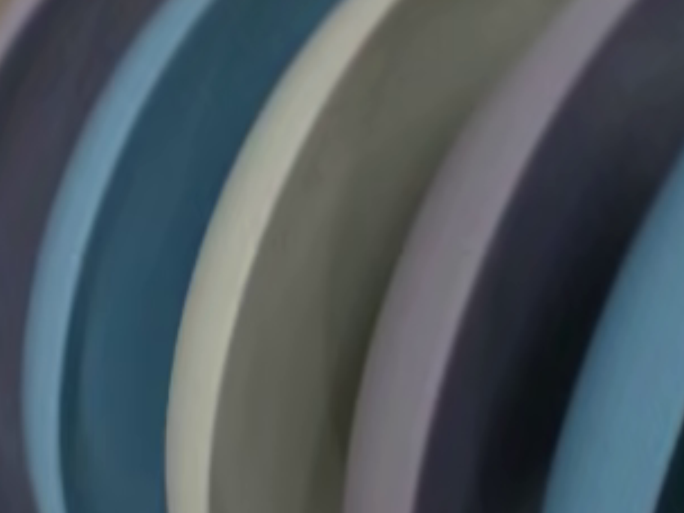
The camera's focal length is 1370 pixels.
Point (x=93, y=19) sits 0.29 metres from the camera.
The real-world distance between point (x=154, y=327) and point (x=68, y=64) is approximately 0.06 metres.
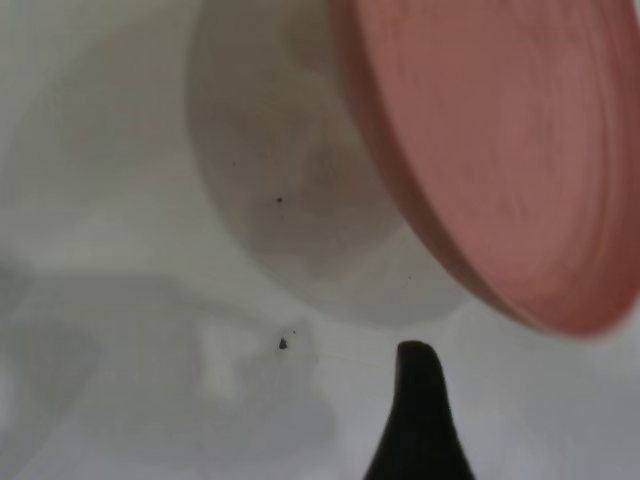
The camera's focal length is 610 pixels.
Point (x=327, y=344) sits 0.28 metres from the camera.
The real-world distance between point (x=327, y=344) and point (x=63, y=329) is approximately 0.11 metres.
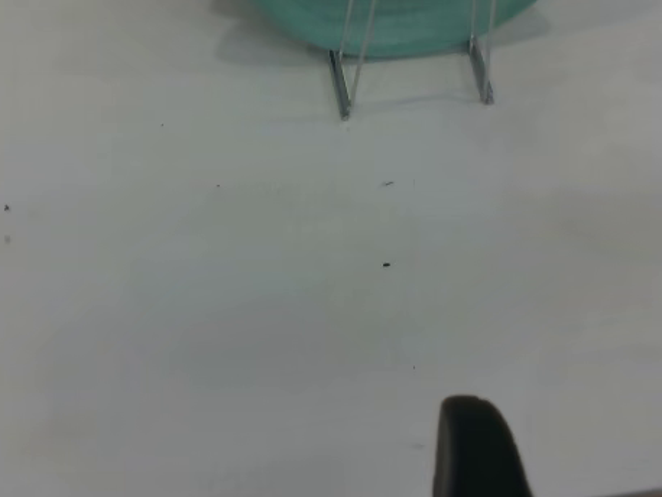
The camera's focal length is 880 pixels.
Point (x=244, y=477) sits 0.42 metres from the camera.
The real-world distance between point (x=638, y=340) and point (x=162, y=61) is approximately 0.31 metres.
